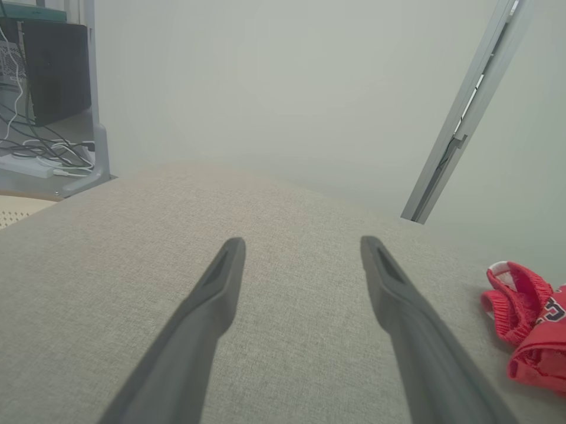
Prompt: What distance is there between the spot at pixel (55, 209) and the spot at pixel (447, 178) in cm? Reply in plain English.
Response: About 74.4 cm apart.

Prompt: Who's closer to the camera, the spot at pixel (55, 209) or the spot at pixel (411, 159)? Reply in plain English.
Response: Going with the spot at pixel (55, 209).

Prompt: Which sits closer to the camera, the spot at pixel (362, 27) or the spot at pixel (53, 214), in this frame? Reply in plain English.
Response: The spot at pixel (53, 214) is the nearer one.

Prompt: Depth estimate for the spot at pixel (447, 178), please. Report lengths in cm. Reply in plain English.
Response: The camera is 68.5 cm from the spot at pixel (447, 178).

